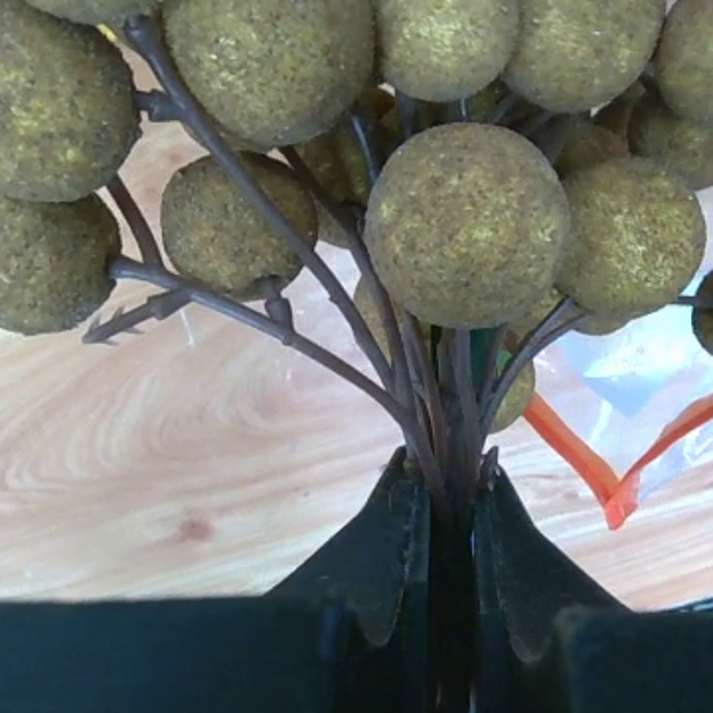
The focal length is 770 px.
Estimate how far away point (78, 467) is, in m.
0.373
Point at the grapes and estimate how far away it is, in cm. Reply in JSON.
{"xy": [465, 228], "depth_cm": 9.2}
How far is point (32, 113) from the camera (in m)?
0.085
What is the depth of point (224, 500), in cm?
37.5
